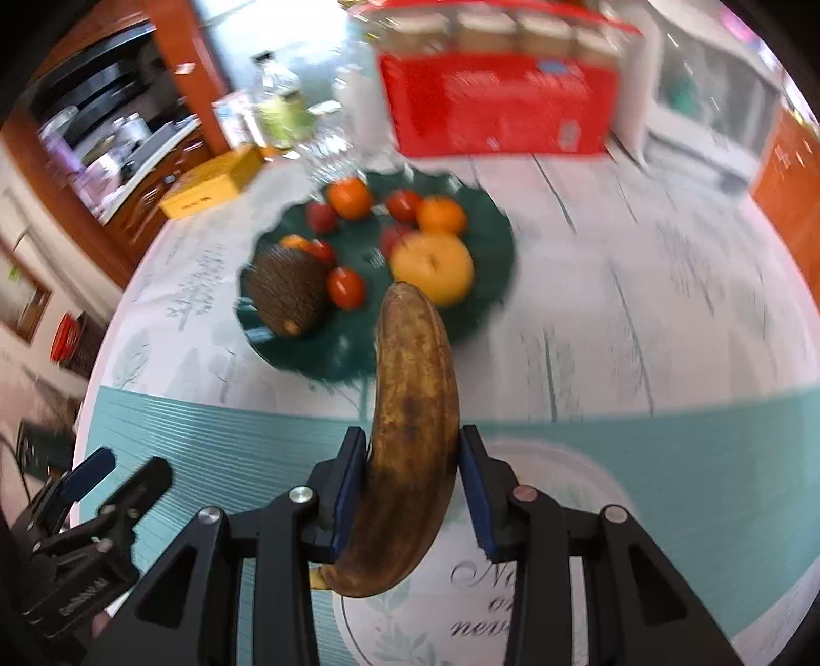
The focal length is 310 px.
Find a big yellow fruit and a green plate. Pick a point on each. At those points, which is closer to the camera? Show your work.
Big yellow fruit: pixel (434, 262), depth ≈ 19.1 cm
Green plate: pixel (340, 350), depth ≈ 22.2 cm
Depths: 19.1 < 22.2
Closer: big yellow fruit
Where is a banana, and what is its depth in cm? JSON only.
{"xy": [408, 477], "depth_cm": 10.0}
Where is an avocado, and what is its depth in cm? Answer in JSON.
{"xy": [286, 281], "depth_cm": 19.9}
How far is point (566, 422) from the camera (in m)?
0.183
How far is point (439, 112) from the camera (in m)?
0.271
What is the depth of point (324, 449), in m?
0.199
